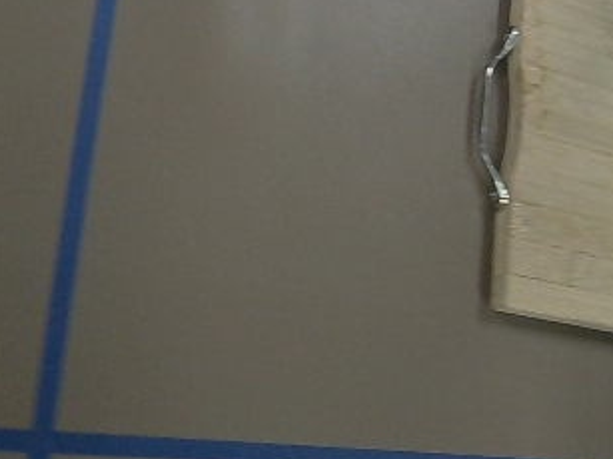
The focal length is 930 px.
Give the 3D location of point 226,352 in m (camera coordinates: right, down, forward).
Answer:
(-0.040, 0.062, 0.485)

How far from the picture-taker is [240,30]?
511mm

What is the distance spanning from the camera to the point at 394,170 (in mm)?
534

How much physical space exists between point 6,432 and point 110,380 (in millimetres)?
50

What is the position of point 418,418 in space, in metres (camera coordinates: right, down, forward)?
(0.062, 0.105, 0.519)

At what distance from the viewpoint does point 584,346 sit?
1.857 ft

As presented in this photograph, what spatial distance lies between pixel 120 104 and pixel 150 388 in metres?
0.143

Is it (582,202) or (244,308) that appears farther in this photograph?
(582,202)

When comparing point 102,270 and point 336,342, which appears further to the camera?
point 336,342

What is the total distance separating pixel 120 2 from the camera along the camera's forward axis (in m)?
0.489

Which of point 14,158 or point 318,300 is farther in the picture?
point 318,300

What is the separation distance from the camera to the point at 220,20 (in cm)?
50.8

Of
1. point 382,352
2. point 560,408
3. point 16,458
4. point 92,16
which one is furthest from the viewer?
point 560,408

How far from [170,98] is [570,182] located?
0.246 metres

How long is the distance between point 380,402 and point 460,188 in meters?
0.134

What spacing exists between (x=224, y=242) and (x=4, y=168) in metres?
0.112

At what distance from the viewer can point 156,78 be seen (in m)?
0.491

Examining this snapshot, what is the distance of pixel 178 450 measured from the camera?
1.542 feet

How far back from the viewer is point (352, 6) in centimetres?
53.9

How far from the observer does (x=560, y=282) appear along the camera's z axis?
54.7 centimetres

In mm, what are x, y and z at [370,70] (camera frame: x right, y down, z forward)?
(37, -93, 538)

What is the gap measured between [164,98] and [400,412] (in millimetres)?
211

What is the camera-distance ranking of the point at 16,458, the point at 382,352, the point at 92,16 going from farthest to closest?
the point at 382,352
the point at 92,16
the point at 16,458
